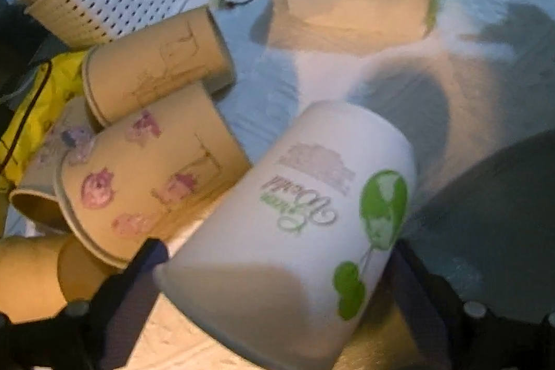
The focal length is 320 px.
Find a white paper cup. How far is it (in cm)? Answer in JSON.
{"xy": [280, 273], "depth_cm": 7.9}
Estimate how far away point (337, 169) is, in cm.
9.9
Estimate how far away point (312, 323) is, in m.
0.076
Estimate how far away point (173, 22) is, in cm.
17.2
